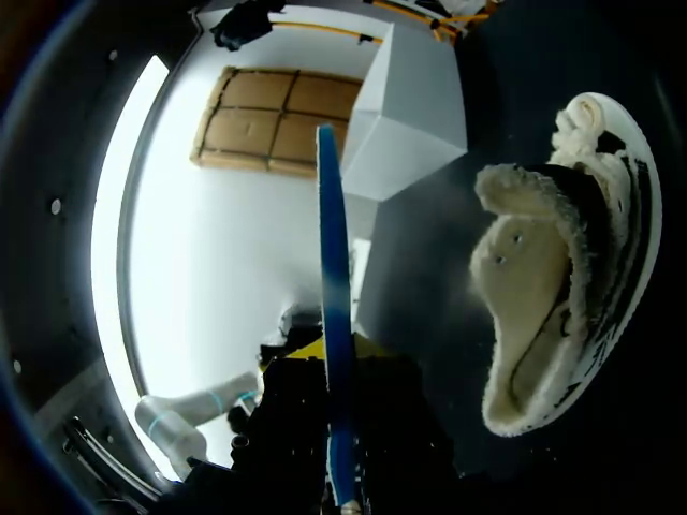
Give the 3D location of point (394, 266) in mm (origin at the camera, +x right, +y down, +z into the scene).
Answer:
(109, 28, 491)

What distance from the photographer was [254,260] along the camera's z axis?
1.444 meters

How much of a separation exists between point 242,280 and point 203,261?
326 millimetres

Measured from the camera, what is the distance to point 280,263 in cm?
147.3

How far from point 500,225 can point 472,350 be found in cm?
17.0

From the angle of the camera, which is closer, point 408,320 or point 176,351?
point 408,320

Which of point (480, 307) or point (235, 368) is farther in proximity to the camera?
point (235, 368)

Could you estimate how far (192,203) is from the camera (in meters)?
1.332

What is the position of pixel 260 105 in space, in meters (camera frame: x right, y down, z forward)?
(-0.569, -0.999, 1.220)

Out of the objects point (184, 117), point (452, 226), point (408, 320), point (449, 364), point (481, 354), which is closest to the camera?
point (481, 354)

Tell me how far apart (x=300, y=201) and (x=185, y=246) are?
0.912 metres

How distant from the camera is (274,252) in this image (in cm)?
145.8

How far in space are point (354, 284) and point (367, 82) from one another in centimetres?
103.4

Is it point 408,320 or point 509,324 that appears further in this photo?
point 408,320

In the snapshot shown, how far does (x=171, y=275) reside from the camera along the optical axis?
1.349m

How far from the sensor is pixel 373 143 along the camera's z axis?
12.75 inches

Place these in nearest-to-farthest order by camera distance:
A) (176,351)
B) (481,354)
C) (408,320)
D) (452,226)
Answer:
1. (481,354)
2. (452,226)
3. (408,320)
4. (176,351)

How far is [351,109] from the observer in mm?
1269

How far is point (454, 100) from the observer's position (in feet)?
0.905

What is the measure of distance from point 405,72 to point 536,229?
1.022 ft

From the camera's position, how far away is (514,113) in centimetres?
17.6

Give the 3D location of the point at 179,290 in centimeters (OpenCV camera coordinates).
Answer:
(-124.1, 27.3, 137.0)

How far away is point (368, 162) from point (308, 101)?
1226mm
